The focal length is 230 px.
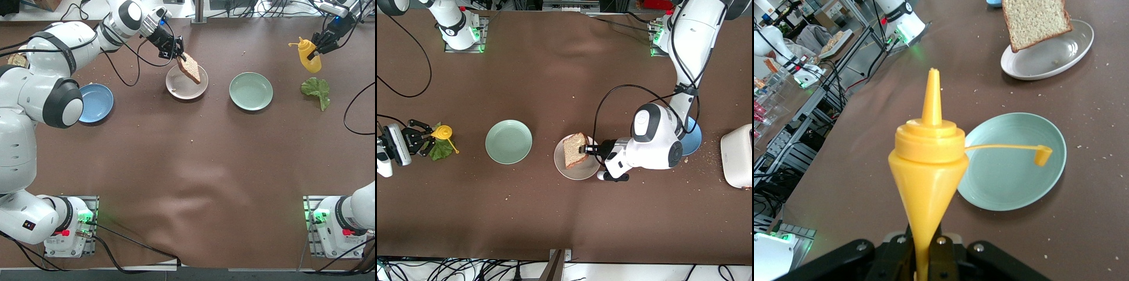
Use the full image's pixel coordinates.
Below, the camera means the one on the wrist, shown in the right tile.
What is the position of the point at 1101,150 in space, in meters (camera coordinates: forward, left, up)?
(0.343, -0.241, -0.013)

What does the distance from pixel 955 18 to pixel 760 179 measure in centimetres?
130.6

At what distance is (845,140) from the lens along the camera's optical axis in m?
0.79

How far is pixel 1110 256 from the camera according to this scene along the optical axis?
0.27 metres

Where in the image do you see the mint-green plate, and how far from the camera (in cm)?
[1011,169], 39.4 cm

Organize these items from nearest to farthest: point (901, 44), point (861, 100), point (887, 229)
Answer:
point (887, 229) → point (861, 100) → point (901, 44)

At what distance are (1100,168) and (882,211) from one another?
0.42m

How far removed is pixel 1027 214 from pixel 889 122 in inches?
19.92

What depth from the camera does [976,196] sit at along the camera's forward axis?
0.39m

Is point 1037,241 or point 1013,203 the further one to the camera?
point 1013,203

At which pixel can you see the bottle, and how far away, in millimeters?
(928, 169), 112 millimeters

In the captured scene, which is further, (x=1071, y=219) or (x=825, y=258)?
(x=1071, y=219)

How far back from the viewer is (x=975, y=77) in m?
0.63

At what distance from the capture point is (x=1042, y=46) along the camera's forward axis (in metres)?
0.54

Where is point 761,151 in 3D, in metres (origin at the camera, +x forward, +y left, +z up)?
(1.257, 1.018, -0.058)

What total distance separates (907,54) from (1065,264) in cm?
94.6

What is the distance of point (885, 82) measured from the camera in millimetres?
930

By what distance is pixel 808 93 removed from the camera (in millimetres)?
1509

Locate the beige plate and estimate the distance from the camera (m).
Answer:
(1053, 55), 0.509 m

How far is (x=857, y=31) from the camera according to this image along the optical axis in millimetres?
1959
